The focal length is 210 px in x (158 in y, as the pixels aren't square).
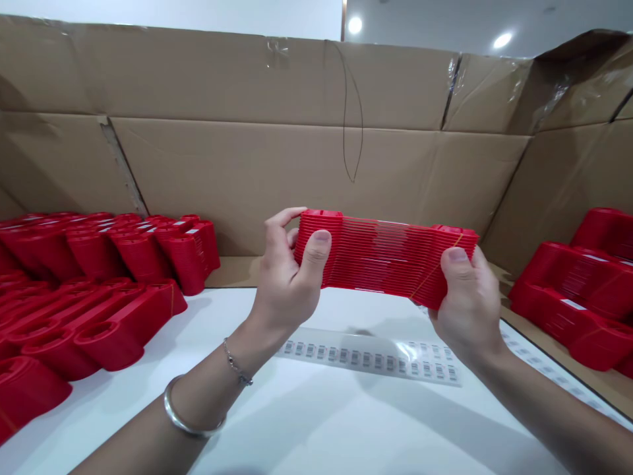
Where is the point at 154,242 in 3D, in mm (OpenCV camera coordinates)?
(-299, 12, 416)

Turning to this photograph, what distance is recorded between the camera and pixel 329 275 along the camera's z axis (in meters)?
0.187

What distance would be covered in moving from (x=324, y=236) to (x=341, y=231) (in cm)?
2.1

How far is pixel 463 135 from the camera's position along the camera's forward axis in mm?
483

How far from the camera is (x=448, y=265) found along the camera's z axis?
152 mm

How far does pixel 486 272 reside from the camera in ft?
0.545

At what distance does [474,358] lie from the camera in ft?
0.508

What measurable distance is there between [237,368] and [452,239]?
0.668 feet

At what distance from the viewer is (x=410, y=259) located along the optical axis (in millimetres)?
175

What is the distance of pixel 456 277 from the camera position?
15.0cm

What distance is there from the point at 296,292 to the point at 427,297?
0.113m

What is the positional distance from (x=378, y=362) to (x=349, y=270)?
22.6cm

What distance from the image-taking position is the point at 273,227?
0.171m

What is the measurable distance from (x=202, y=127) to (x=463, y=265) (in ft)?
1.891

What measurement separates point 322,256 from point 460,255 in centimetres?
10.2

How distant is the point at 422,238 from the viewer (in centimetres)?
16.9

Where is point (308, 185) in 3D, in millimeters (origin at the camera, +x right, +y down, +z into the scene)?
(-18, -166, 512)

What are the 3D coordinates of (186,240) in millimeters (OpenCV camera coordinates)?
(-239, 8, 410)
